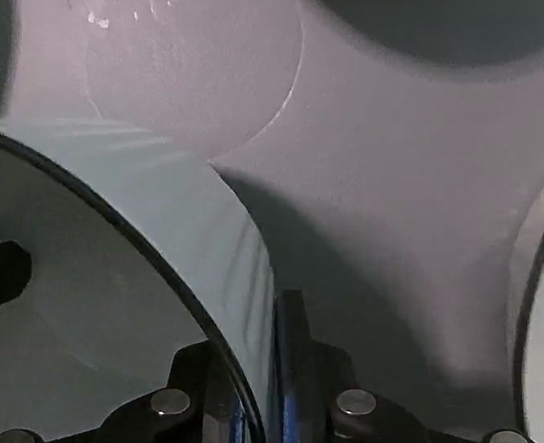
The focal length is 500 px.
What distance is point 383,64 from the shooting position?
0.150m

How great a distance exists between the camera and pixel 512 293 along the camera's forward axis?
13.9 centimetres

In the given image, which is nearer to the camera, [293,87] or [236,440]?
[236,440]

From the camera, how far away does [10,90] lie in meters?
0.174

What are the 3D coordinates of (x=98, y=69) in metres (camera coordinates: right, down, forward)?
(-0.063, -0.054, 0.167)

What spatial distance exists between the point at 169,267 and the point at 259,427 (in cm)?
3.3

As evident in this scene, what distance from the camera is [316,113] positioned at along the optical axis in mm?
155

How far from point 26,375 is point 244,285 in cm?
9.2

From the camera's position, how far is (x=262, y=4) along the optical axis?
0.155 meters

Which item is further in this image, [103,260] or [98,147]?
[103,260]

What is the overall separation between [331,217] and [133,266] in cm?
6.4

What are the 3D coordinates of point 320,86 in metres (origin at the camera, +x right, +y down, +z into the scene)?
(0.015, -0.043, 0.154)

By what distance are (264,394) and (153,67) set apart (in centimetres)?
12.0

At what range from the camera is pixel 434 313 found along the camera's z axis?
6.05 inches

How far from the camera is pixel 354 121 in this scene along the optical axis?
15.3cm

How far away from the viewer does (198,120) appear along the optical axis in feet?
0.530

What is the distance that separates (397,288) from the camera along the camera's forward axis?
15.5 cm

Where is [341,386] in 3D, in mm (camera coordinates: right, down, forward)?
(13, 31, 90)

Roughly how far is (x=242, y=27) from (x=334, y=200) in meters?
0.065

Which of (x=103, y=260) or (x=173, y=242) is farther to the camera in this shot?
(x=103, y=260)

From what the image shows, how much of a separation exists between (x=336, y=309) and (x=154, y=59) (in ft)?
0.341
